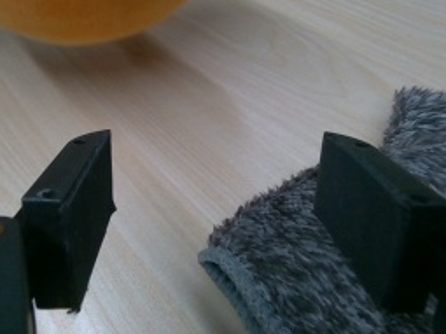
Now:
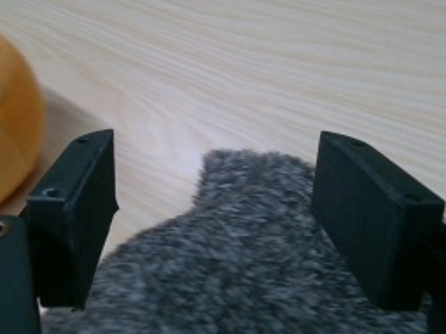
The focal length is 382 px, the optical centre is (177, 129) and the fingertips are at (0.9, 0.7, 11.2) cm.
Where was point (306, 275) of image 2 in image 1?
out of view
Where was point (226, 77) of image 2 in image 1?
[399, 19]
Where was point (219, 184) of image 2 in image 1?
[418, 124]
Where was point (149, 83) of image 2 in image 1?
[304, 15]
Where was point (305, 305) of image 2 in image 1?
out of view
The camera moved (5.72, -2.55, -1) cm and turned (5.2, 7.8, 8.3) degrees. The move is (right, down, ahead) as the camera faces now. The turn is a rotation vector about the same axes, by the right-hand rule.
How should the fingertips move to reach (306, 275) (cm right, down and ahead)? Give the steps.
In image 1: out of view, so can't triangulate
Estimated depth ≈ 13.4 cm
Right of the camera = (x - centre x) * depth / focal length = (306 - 177) * 13.4 / 382 = 4.5 cm
Down from the camera = (y - centre y) * depth / focal length = (275 - 129) * 13.4 / 382 = 5.1 cm
From the fingertips = (right, down, depth) - fingertips = (4.5, 5.1, 13.4) - (0.9, 0.7, 11.2) = (3.6, 4.4, 2.2) cm
Would closing now pinch that exact spot? no
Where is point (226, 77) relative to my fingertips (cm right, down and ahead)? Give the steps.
In image 1: (399, 19)
Lens distortion: small
With the camera's turn undone = (399, 19) rotated by (-5.2, -7.8, -8.3) degrees = (316, 37)
Parallax in x = 316 - 226 = 90 px
Pixels from centre = 316 - 177 = 139 px
Depth = (focal length * move right - pixels from centre * move ahead) / parallax = (382 * 5.72 - 139 * (-1)) / 90 = (2185.04 - (-139)) / 90 = 2324.04 / 90 = 25.8 cm
Right of the camera = (x - centre x) * depth / focal length = (226 - 177) * 25.8 / 382 = 3.3 cm
Down from the camera = (y - centre y) * depth / focal length = (77 - 129) * 25.8 / 382 = -3.5 cm
From the fingertips = (right, down, depth) - fingertips = (3.3, -3.5, 25.8) - (0.9, 0.7, 11.2) = (2.4, -4.2, 14.6) cm
Would closing now pinch that exact spot? no
